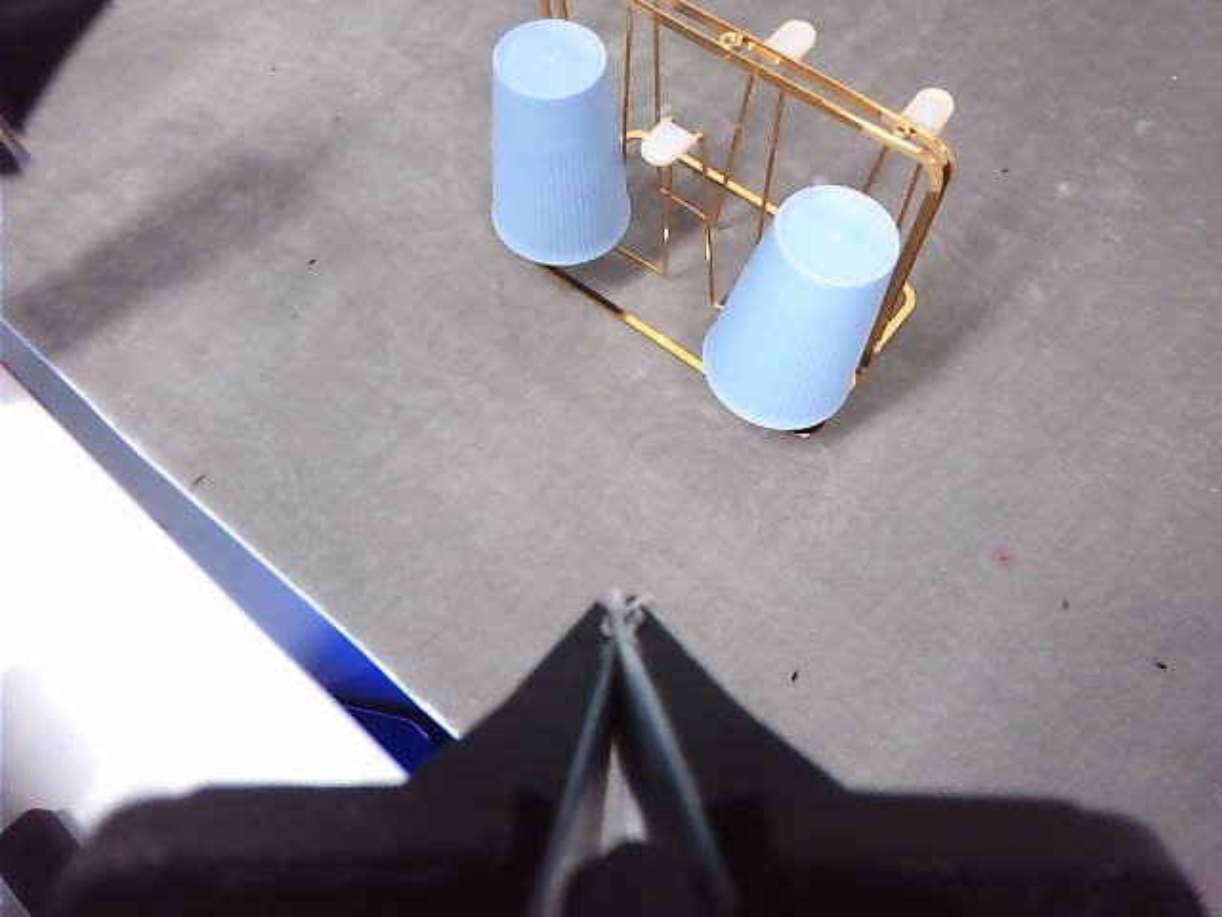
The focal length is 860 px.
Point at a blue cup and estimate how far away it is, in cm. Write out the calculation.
Pixel: (558, 161)
Opposite edges: (493, 142), (619, 142)
Span in pixels = 619 − 493 = 126 px
True span ≈ 6.3 cm
Distance from the camera = focal length × true span ÷ span in pixels = 860 × 6.3 ÷ 126 = 43.0 cm
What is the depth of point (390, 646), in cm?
44.7
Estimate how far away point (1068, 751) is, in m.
0.423
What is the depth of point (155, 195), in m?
0.572
